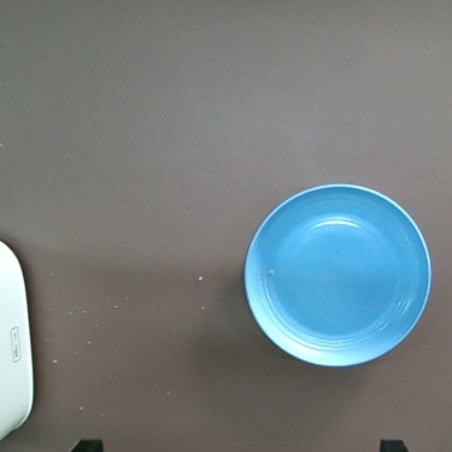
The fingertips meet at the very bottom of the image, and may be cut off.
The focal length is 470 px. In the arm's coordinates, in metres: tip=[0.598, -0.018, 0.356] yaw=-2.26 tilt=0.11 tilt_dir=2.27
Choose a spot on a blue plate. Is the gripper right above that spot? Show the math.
Blue plate: at (339, 273)
Where the gripper would land: (269, 267)
Offset right in the picture ≈ 0.077 m
Offset up in the picture ≈ -0.008 m
Picture right, in the arm's axes = (cos(yaw), sin(yaw)) = (cos(-2.26), sin(-2.26)) = (-0.636, -0.772)
Picture up, in the arm's axes = (-sin(yaw), cos(yaw)) = (0.772, -0.636)
Move = offset right × picture right + offset up × picture up = 0.077 × (-0.636, -0.772) + (-0.008) × (0.772, -0.636) = (-0.055, -0.054) m
New position = tip + move = (0.598, -0.018) + (-0.055, -0.054) = (0.543, -0.072) m
Distance to move = √((-0.055)² + (-0.054)²) = 0.077 m
Lined up (within 0.02 m)? 0.077 ≥ 0.02, so no
